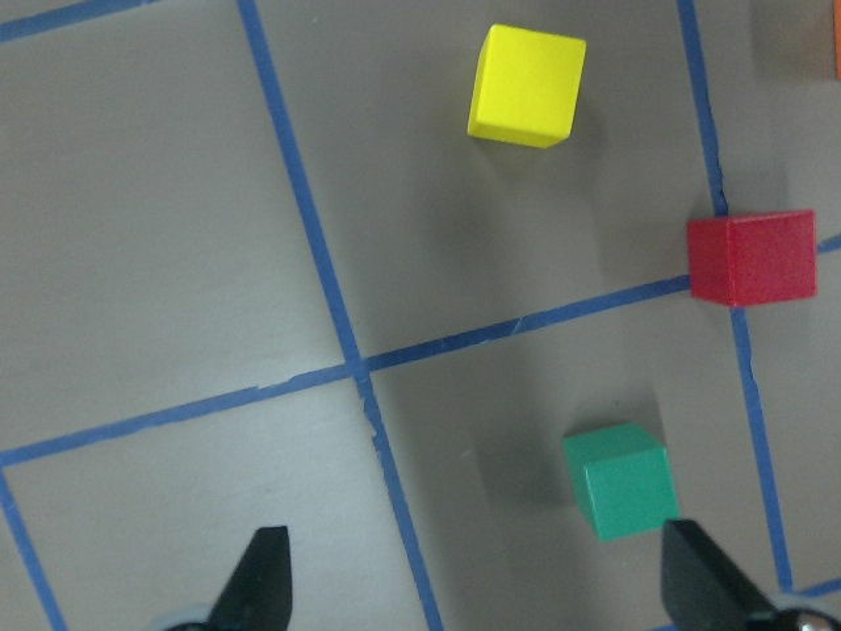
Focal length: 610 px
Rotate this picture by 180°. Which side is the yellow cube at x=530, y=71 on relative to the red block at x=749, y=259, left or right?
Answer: right
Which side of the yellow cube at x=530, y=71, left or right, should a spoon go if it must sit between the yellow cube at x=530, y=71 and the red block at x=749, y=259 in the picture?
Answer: right
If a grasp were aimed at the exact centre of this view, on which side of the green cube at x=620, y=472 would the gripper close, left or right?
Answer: left
